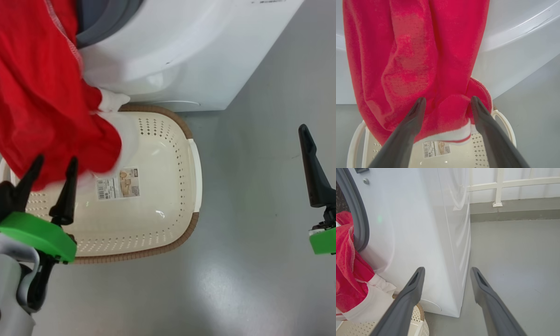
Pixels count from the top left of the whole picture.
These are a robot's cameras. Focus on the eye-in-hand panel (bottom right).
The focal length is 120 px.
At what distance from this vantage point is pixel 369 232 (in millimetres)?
232

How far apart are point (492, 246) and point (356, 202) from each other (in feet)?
2.115

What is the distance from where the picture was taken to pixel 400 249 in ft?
0.704

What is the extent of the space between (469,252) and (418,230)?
433 millimetres

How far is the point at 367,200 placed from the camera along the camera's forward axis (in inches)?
7.24

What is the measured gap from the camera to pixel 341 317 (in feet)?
0.758

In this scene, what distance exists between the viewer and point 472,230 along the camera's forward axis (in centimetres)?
86.5

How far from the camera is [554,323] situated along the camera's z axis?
338 mm

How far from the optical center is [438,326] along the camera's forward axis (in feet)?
1.267

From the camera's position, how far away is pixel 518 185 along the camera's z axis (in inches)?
34.10

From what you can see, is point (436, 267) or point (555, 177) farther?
point (555, 177)

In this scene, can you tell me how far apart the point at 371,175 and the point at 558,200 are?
48.78 inches

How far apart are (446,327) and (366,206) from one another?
412 mm

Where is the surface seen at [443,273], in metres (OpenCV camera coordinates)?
(-0.011, 0.043, 0.231)

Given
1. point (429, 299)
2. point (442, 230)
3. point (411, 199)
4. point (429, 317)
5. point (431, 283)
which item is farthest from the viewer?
point (429, 317)

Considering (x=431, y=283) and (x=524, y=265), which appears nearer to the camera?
(x=431, y=283)

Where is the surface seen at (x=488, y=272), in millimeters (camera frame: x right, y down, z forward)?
(189, 98, 540)
